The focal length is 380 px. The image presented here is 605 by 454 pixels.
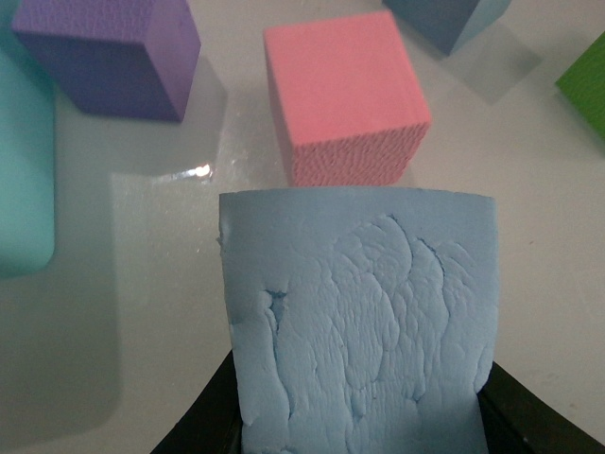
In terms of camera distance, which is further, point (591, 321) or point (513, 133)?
point (513, 133)

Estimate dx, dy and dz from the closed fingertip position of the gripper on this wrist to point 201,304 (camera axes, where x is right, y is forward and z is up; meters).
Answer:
(-0.060, 0.089, -0.015)

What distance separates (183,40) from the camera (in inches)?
7.98

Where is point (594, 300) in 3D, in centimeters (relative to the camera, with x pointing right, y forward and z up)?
(15.5, 19.8, -3.6)

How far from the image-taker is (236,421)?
0.066 meters

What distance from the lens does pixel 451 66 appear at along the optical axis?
0.241m

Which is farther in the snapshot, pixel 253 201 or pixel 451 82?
pixel 451 82

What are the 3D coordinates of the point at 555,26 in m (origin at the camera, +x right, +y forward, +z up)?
(0.173, 0.255, 0.141)

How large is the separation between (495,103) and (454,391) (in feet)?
0.712

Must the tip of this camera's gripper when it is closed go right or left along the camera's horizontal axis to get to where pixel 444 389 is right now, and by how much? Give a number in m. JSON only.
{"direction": "right", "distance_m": 0.018}

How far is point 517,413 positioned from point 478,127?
200mm

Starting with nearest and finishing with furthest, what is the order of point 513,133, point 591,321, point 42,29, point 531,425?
point 531,425, point 42,29, point 591,321, point 513,133

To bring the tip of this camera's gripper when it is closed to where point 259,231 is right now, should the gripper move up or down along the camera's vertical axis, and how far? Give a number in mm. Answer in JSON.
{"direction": "up", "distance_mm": 22}

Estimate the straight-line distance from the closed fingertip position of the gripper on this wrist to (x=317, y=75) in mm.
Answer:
102

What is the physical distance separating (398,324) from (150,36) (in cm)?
16.3

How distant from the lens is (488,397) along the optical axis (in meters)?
0.071

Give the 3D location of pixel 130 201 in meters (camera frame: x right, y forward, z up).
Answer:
(-0.094, 0.206, 0.017)

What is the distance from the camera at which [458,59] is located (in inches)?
9.59

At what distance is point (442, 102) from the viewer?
23.2 centimetres

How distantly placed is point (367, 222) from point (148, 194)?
0.169 metres

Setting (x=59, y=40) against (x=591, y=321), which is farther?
(x=591, y=321)

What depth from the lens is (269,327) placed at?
6.9 centimetres

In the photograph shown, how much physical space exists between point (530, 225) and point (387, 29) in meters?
0.132

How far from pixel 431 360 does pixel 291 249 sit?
1.34 inches

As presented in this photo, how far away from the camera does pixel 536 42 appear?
25.0cm

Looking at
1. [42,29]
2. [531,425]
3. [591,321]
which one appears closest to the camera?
[531,425]

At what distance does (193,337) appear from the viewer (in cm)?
18.6
